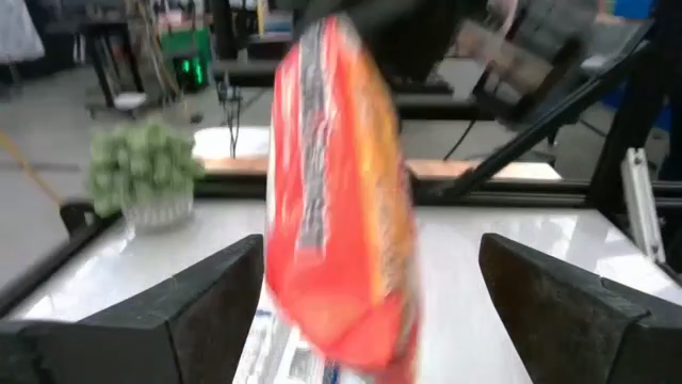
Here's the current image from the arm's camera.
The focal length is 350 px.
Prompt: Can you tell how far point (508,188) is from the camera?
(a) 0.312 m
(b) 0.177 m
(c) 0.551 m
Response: c

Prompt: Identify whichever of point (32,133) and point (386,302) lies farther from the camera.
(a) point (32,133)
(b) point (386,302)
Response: a

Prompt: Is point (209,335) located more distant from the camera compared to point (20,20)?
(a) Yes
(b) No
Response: b

